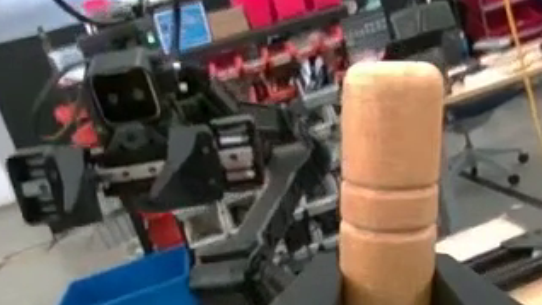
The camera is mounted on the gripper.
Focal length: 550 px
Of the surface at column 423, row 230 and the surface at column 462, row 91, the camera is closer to the surface at column 423, row 230.
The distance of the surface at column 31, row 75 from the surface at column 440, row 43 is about 362 cm.
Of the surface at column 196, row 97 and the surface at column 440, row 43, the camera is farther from the surface at column 440, row 43.
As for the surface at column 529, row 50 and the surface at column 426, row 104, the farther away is the surface at column 529, row 50.
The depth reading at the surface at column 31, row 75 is 470 cm.
